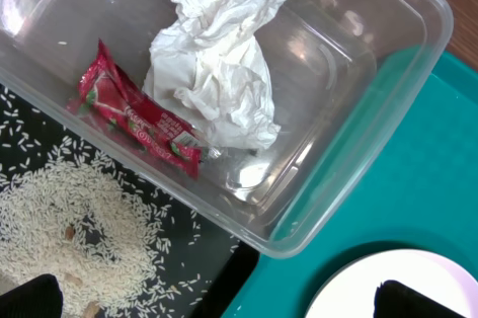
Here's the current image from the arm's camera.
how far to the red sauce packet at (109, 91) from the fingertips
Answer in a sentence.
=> From the end effector fingertips to the red sauce packet at (109, 91) it is 20.3 cm.
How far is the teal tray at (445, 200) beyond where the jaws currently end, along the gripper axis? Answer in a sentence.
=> The remaining forward travel before the fingers are even with the teal tray at (445, 200) is 19.8 cm.
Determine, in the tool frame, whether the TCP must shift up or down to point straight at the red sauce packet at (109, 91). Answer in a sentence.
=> To aim directly at the red sauce packet at (109, 91), the end effector must shift, in its own frame, up.
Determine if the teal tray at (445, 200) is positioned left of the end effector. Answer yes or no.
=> no
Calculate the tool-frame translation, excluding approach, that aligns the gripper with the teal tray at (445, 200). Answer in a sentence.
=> To line the gripper up with the teal tray at (445, 200) in its own frame, it should move 21.3 cm right and 8.3 cm down.
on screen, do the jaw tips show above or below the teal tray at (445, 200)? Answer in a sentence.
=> The jaw tips appear below the teal tray at (445, 200) in the photo.
